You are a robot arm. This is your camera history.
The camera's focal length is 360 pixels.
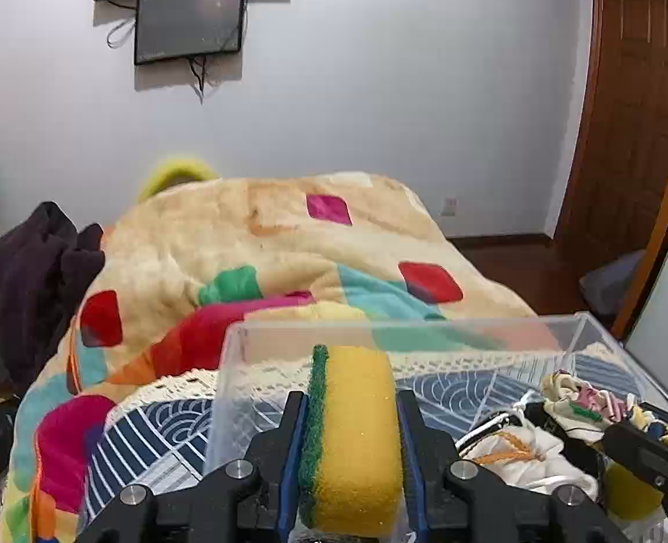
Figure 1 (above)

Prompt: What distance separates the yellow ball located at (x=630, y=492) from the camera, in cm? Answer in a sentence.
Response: The range from the camera to the yellow ball located at (x=630, y=492) is 8.8 cm.

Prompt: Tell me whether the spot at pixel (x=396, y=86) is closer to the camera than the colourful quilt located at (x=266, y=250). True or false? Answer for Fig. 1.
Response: False.

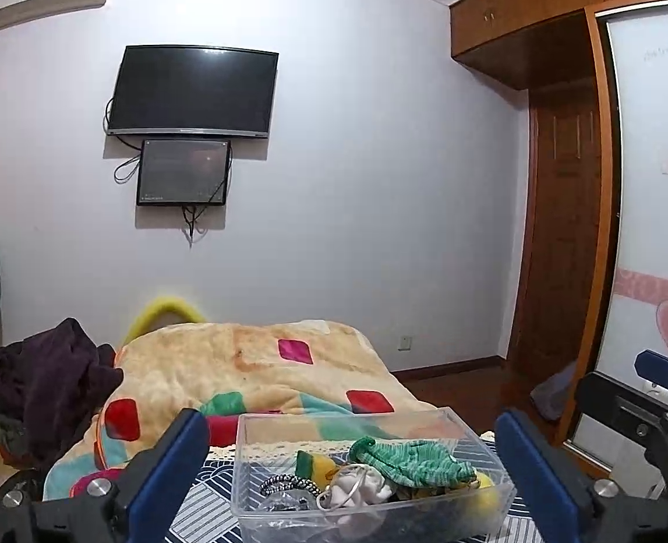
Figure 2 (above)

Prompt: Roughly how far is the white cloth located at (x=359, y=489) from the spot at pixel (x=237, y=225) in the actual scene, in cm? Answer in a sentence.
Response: From the white cloth located at (x=359, y=489) to the spot at pixel (x=237, y=225) it is 147.0 cm.

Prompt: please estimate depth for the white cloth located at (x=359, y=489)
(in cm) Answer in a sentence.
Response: Judging by eye, the white cloth located at (x=359, y=489) is 24.4 cm from the camera.

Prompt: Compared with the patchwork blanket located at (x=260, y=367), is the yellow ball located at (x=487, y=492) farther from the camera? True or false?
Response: False.

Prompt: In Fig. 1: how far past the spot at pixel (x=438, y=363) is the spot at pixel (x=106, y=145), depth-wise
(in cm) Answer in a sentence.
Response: The additional distance from the camera to the spot at pixel (x=106, y=145), beyond the spot at pixel (x=438, y=363), is 86.1 cm.

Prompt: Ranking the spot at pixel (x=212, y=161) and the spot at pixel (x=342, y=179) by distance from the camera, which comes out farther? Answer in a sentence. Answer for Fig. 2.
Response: Comparing how far the spot at pixel (x=212, y=161) and the spot at pixel (x=342, y=179) are from the camera, the farther is the spot at pixel (x=342, y=179).

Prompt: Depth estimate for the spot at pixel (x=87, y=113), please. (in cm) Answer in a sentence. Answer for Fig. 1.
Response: Along the camera's viewing axis, the spot at pixel (x=87, y=113) is 104.5 cm out.

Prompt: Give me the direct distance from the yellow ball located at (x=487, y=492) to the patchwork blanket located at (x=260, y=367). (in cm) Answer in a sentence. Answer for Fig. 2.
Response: The yellow ball located at (x=487, y=492) and the patchwork blanket located at (x=260, y=367) sit about 60.6 cm from each other.

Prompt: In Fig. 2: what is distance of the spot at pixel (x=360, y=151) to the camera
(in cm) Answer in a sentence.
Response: The distance from the camera to the spot at pixel (x=360, y=151) is 176.2 cm.

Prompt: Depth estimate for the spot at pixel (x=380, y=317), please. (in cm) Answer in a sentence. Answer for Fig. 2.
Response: From the lens, the spot at pixel (x=380, y=317) is about 195.3 cm away.

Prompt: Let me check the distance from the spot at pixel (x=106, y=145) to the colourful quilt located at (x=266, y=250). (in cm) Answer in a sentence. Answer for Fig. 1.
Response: In the real scene, the spot at pixel (x=106, y=145) and the colourful quilt located at (x=266, y=250) are separated by 108.5 cm, point to point.

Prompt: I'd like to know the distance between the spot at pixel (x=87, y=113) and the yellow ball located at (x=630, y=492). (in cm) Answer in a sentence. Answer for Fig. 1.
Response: The estimated distance from the yellow ball located at (x=630, y=492) to the spot at pixel (x=87, y=113) is 161.0 cm.

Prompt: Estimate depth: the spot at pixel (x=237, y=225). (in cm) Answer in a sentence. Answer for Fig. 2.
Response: The z-distance from the camera to the spot at pixel (x=237, y=225) is 158.7 cm.

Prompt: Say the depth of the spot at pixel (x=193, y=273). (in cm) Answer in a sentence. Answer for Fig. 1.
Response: The depth of the spot at pixel (x=193, y=273) is 53.7 cm.

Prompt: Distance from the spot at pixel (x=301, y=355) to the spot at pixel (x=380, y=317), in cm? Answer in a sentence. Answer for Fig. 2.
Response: As the crow flies, the spot at pixel (x=380, y=317) to the spot at pixel (x=301, y=355) is 112.2 cm.

